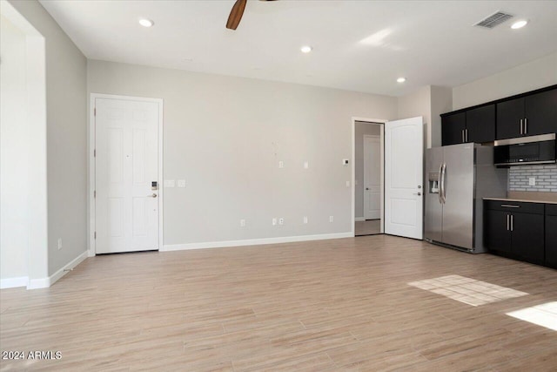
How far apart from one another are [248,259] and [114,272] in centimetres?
176

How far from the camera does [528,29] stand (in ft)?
11.3

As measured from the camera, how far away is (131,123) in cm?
453

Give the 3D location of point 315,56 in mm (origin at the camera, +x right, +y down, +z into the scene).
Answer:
(555, -1944, 4219)

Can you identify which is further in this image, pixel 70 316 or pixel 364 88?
pixel 364 88

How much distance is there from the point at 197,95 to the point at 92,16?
1.82 metres

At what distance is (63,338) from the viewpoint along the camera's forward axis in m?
2.07

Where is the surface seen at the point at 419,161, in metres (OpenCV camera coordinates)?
(2.75, -0.47, 5.48)

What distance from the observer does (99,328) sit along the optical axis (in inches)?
86.7

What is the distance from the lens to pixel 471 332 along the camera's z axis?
216 cm

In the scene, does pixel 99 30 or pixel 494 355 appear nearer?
pixel 494 355

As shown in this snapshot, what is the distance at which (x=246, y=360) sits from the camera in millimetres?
1817

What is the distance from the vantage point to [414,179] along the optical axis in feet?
18.3

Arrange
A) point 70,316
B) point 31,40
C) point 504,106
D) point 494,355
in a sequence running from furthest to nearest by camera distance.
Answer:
point 504,106
point 31,40
point 70,316
point 494,355

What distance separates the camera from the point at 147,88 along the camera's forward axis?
459cm

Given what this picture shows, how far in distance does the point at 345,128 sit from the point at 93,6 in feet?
14.7

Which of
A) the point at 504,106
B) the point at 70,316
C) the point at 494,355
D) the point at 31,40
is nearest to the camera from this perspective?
the point at 494,355

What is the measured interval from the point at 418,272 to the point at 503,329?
1.39m

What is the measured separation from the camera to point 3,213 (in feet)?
10.1

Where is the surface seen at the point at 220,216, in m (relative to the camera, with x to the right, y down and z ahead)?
(-1.02, 0.54, 4.95)

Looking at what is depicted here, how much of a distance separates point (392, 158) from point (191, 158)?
13.5 ft

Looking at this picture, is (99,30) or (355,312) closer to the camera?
(355,312)

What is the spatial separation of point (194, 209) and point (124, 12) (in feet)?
9.46
